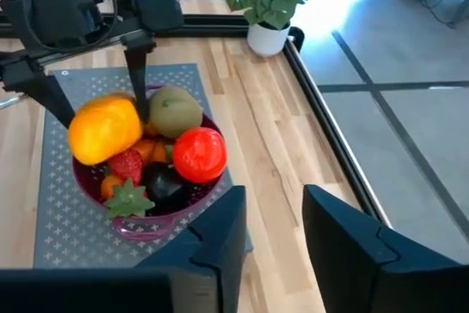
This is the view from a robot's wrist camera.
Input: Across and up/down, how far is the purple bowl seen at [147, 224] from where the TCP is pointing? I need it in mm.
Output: left by 103, down by 112
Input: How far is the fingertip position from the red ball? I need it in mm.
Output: 204
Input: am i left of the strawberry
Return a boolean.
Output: False
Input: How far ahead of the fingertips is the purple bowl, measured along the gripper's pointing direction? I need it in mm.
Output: 153
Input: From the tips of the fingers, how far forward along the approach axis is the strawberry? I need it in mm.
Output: 185
